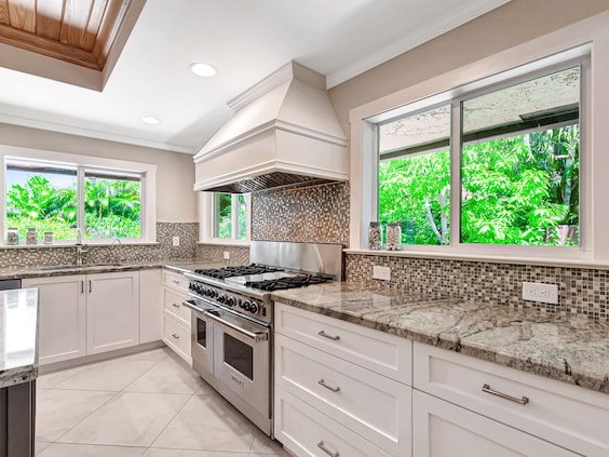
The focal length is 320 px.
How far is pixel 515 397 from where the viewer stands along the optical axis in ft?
3.15

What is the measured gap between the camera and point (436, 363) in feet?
3.75

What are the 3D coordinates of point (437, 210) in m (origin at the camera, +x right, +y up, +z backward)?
(0.83, 0.11, -2.03)

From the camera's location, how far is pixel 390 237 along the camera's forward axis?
2129mm

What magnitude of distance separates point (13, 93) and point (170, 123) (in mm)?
1221

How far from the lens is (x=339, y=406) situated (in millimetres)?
1493

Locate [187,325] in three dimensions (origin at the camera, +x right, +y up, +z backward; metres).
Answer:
(-1.06, -0.88, -2.93)

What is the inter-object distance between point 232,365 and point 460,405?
1.55m

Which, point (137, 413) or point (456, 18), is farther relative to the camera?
point (137, 413)

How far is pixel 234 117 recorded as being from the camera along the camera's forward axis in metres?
2.71

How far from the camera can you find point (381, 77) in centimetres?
214

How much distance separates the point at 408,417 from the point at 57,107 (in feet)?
12.0

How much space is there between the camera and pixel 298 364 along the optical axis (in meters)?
1.72

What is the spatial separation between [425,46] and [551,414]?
73.7 inches

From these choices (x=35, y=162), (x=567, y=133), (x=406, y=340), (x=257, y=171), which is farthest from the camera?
(x=35, y=162)

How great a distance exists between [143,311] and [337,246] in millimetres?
2298

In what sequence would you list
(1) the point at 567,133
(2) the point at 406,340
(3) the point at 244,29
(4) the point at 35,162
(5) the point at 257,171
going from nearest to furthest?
1. (2) the point at 406,340
2. (1) the point at 567,133
3. (3) the point at 244,29
4. (5) the point at 257,171
5. (4) the point at 35,162

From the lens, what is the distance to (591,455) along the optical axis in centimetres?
84

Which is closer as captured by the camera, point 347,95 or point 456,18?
point 456,18

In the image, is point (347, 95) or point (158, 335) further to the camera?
point (158, 335)

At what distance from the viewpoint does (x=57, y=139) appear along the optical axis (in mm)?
3385

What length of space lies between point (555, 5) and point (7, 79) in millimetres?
3460

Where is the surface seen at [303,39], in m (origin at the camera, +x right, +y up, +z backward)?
(0.00, 1.14, -1.97)
